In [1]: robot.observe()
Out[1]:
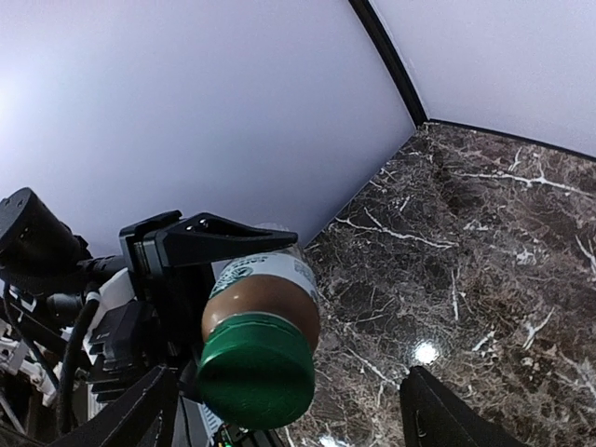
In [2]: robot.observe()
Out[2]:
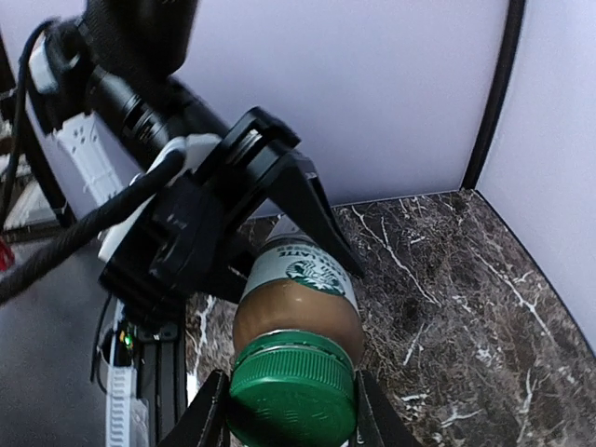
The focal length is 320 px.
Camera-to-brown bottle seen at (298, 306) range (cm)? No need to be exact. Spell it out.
eleven centimetres
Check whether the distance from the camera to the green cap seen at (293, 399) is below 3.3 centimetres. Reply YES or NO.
NO
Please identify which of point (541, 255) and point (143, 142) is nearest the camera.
point (143, 142)
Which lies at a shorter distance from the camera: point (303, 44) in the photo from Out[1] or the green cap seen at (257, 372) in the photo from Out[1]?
the green cap seen at (257, 372) in the photo from Out[1]
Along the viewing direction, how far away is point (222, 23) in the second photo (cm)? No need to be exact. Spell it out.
forty-four centimetres
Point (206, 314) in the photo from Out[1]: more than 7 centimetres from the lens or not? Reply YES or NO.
YES
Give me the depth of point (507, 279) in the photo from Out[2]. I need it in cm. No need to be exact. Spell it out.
fifty-two centimetres
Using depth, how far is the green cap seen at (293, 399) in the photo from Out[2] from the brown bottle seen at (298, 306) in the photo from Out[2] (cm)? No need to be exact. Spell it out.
three centimetres
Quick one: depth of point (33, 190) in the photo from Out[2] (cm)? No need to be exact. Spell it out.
seventy-seven centimetres
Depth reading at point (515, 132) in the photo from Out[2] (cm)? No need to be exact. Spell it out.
fifty-nine centimetres
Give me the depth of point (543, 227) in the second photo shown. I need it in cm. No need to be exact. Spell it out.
fifty-four centimetres
